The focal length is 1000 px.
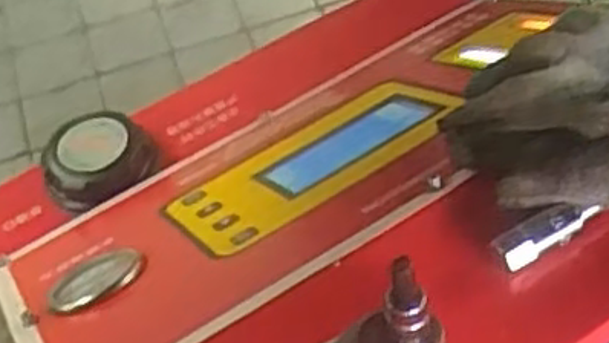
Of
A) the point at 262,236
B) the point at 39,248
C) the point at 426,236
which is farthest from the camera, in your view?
the point at 39,248

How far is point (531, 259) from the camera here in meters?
0.426

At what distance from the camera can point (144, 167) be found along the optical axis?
689 mm

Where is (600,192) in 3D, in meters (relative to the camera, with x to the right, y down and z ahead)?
(0.131, 0.009, 0.432)

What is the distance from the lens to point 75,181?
693 mm

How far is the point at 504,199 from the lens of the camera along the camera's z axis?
44.2 centimetres

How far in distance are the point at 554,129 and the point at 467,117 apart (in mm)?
49

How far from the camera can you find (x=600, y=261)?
433mm

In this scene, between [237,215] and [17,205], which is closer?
[237,215]

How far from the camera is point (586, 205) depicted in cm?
43.1

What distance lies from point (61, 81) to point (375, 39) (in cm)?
137.6

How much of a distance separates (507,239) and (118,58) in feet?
5.360

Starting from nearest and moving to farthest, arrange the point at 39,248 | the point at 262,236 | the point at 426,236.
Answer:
the point at 426,236, the point at 262,236, the point at 39,248

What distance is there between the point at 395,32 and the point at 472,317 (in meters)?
0.337

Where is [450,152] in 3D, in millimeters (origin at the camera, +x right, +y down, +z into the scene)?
(73, -10, 491)

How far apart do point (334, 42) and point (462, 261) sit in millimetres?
318

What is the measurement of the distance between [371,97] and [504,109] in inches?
6.78

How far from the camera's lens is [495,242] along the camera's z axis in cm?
43.2

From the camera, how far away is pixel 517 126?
474mm

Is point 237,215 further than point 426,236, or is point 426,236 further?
point 237,215

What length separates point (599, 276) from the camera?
0.428 m

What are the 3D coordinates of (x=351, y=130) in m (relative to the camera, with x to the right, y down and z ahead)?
(0.029, -0.025, 0.611)
